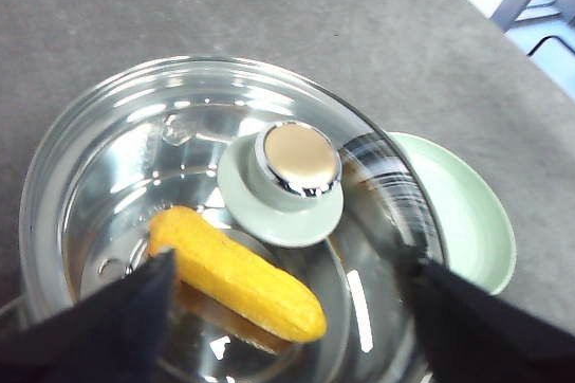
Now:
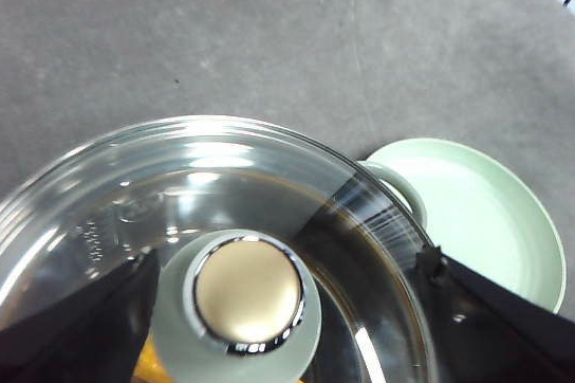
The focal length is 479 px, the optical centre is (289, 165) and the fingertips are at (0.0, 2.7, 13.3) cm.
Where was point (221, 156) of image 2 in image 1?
[257, 98]
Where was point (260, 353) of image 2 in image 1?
[301, 196]
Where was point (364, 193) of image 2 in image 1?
[376, 151]
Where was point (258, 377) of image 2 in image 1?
[291, 226]
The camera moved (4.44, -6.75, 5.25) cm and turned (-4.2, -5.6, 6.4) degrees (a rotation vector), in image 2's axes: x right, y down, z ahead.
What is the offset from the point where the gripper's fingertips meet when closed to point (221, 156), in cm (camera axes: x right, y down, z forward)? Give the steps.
Match in image 1: (257, 98)
Lens distortion: small
Corrected for the turn = (257, 98) rotated by (4.2, 5.6, -6.4) degrees = (294, 63)
Shift in y = 63 − 156 = -93 px
Pixels from centre = 63 − 165 = -102 px
Depth = (focal length × move down − pixels from centre × move ahead) / shift = (479 × (-6.75) − (-102) × 5.25) / (-93) = (-3233.25 − (-535.5)) / (-93) = -2697.75 / (-93) = 29.0 cm
Right of the camera = (x − centre x) × depth / focal length = (221 − 289) × 29.0 / 479 = -4.1 cm
Down from the camera = (y − centre y) × depth / focal length = (156 − 165) × 29.0 / 479 = -0.5 cm
From the fingertips = (right, down, depth) − fingertips = (-4.1, -0.5, 29.0) − (0.0, 2.7, 13.3) = (-4.1, -3.2, 15.7) cm
Would the fingertips close on that exact spot? no
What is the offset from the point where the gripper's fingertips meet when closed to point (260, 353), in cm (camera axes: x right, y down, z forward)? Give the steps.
Match in image 1: (301, 196)
Lens distortion: small
Corrected for the turn = (301, 196) rotated by (4.2, 5.6, -6.4) degrees = (349, 157)
Shift in y = 157 − 353 = -196 px
Pixels from centre = 157 − 165 = -8 px
Depth = (focal length × move down − pixels from centre × move ahead) / shift = (479 × (-6.75) − (-8) × 5.25) / (-196) = (-3233.25 − (-42)) / (-196) = -3191.25 / (-196) = 16.3 cm
Right of the camera = (x − centre x) × depth / focal length = (260 − 289) × 16.3 / 479 = -1.0 cm
Down from the camera = (y − centre y) × depth / focal length = (353 − 165) × 16.3 / 479 = 6.4 cm
From the fingertips = (right, down, depth) − fingertips = (-1.0, 6.4, 16.3) − (0.0, 2.7, 13.3) = (-1.0, 3.7, 3.0) cm
Would the fingertips close on that exact spot? no
